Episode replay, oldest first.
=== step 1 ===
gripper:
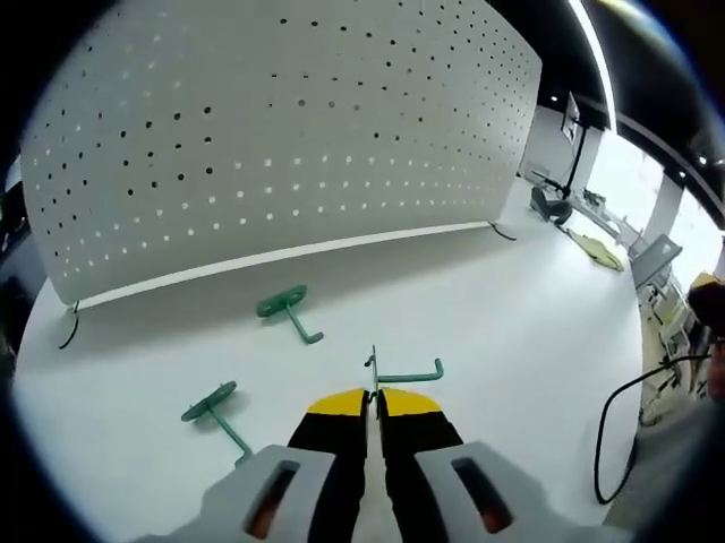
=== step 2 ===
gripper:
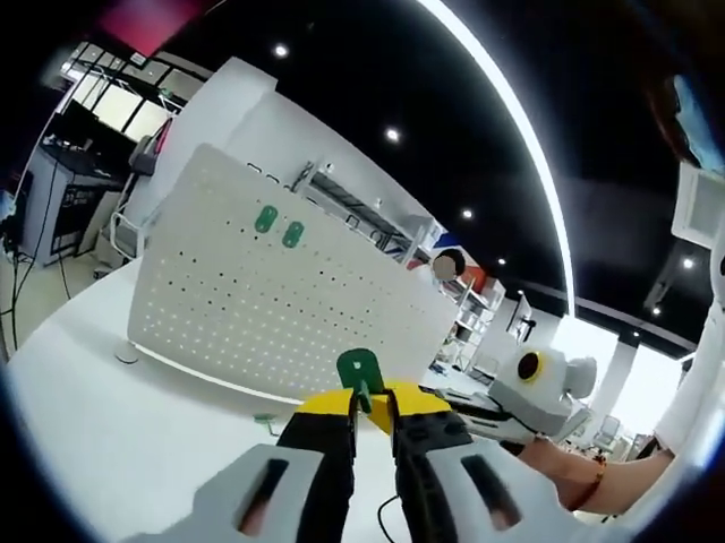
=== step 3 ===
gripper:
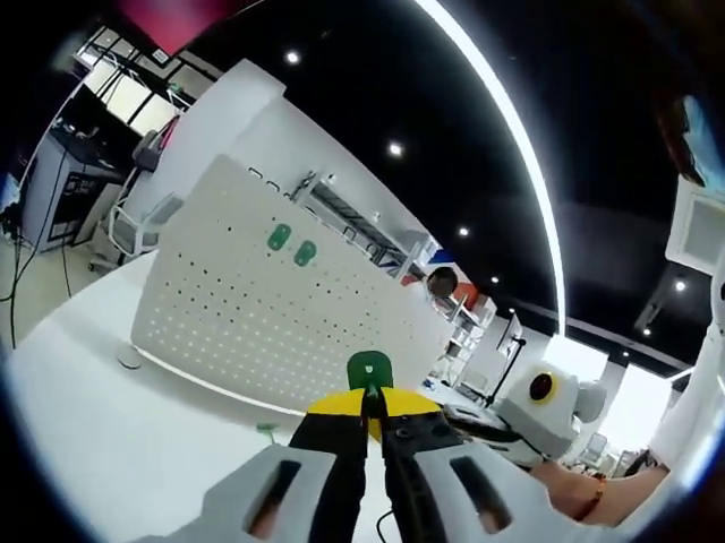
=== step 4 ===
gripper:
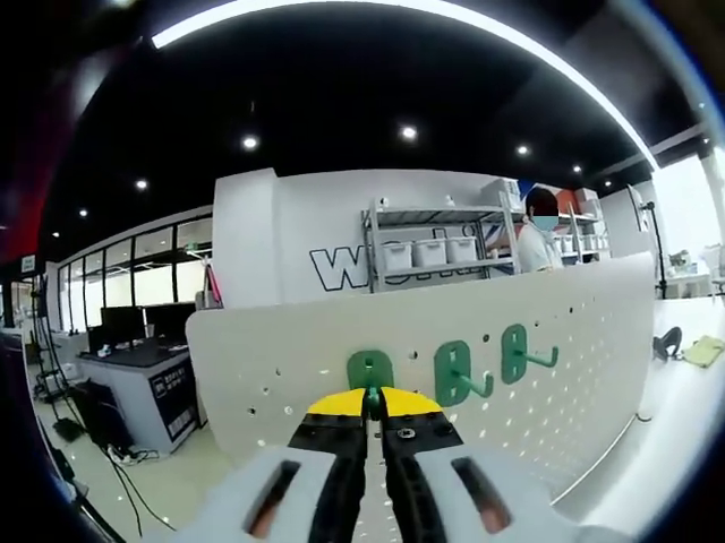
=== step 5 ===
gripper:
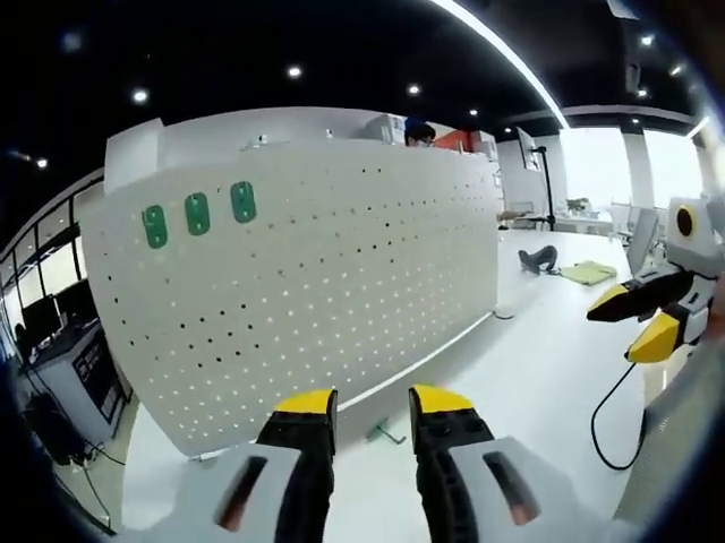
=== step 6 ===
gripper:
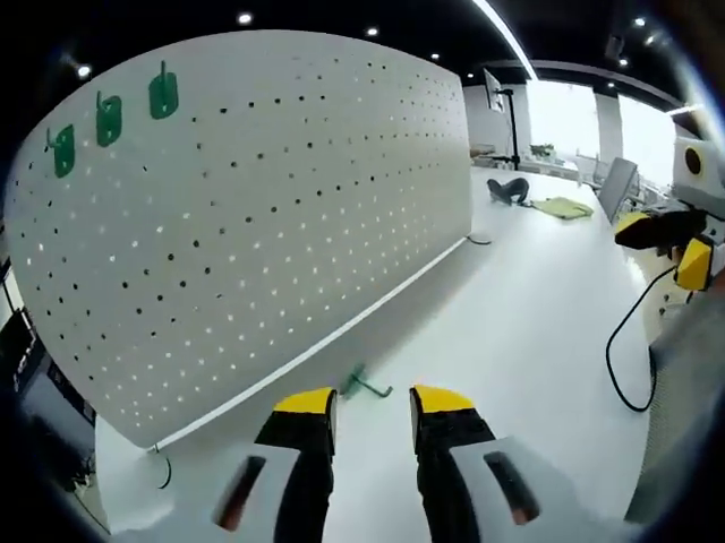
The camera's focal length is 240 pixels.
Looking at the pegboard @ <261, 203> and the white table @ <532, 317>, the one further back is the white table.
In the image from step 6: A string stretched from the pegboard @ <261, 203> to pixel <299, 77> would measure 13.4 cm.
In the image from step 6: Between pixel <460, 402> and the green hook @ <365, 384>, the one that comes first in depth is pixel <460, 402>.
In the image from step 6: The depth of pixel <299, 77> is 16.5 cm.
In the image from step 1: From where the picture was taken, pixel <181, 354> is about 13.1 cm away.
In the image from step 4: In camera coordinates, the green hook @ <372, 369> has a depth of 12.8 cm.
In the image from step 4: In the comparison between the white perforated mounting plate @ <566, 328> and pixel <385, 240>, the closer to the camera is the white perforated mounting plate @ <566, 328>.
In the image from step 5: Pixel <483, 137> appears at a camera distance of 399.3 cm.
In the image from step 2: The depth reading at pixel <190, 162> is 25.8 cm.
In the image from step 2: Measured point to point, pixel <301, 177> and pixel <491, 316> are 452.6 cm apart.
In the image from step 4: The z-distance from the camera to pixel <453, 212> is 232.6 cm.
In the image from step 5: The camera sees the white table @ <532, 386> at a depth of 28.1 cm.
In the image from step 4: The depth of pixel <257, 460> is 4.9 cm.
